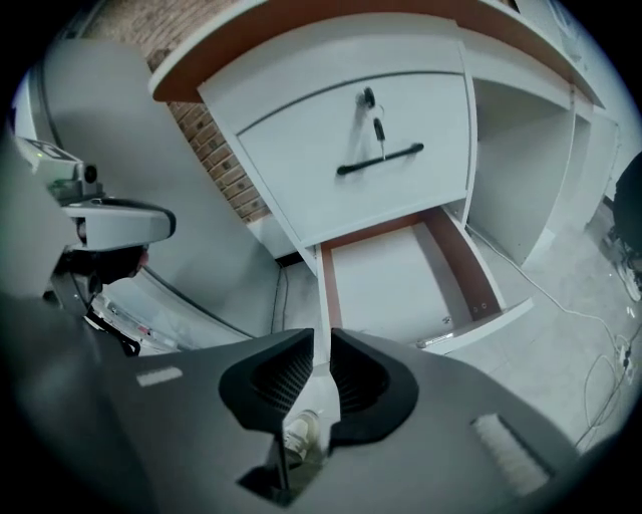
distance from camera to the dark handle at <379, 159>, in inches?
about 6 in
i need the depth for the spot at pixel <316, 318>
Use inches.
about 26 in
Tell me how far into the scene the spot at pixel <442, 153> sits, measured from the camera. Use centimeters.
about 16 cm
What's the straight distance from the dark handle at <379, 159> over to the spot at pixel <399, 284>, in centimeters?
about 26 cm
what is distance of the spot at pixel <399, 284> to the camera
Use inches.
about 12 in
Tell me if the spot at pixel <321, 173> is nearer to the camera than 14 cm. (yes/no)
no
